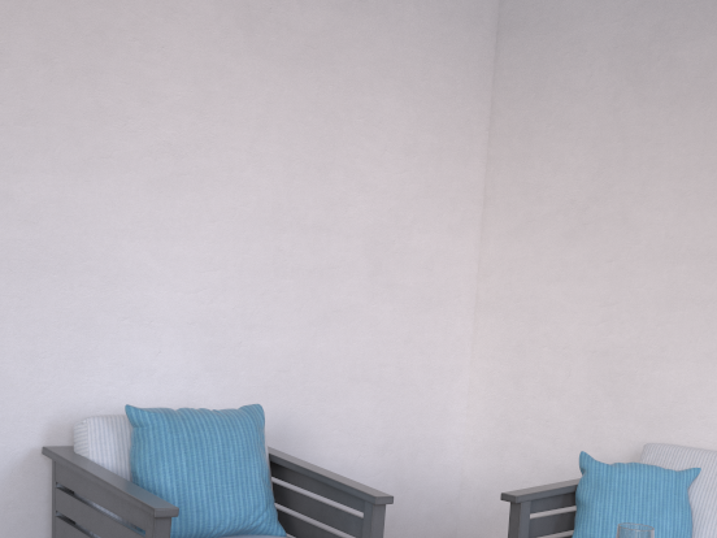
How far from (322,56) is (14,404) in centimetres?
174

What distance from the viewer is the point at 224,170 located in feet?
13.9

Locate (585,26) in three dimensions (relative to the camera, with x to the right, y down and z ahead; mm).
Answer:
(952, -1020, 4769)

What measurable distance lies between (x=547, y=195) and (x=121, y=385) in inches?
76.5

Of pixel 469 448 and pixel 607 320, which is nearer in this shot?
pixel 607 320

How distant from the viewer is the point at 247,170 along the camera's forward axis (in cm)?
431

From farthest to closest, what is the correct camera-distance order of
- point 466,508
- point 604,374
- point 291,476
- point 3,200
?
point 466,508, point 604,374, point 291,476, point 3,200

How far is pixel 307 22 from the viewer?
4462 millimetres

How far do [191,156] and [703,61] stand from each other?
6.41 ft

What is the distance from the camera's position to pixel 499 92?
5112 millimetres

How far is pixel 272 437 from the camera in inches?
174

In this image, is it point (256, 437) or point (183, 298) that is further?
point (183, 298)

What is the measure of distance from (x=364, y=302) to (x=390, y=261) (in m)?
0.21

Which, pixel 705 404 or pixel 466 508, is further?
pixel 466 508

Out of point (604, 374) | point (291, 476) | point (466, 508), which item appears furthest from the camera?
point (466, 508)

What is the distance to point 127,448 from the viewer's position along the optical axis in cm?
374

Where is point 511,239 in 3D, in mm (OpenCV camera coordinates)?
(665, -128, 4985)

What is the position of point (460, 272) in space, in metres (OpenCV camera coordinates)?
(0.45, 0.01, 5.05)

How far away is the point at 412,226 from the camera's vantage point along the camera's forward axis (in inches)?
191

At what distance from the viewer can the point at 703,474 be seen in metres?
3.91

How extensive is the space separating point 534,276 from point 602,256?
1.19ft

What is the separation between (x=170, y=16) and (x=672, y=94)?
6.27 ft

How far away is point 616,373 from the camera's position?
450 centimetres
